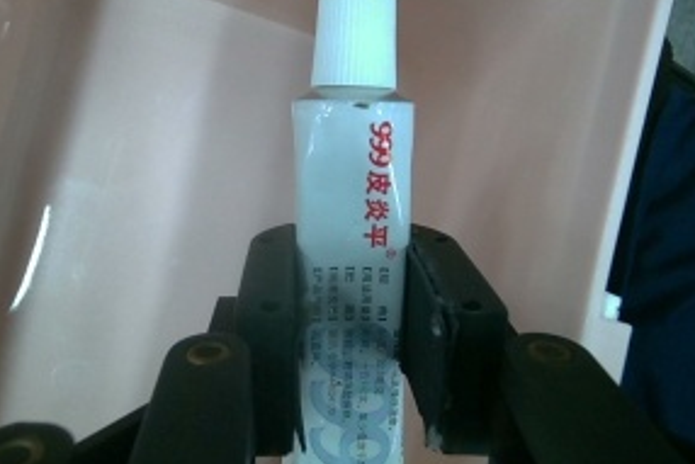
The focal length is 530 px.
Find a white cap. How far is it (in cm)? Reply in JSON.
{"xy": [353, 52], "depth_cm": 9.0}
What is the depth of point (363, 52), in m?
0.090
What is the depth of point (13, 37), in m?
0.186
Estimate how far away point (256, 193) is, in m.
0.211
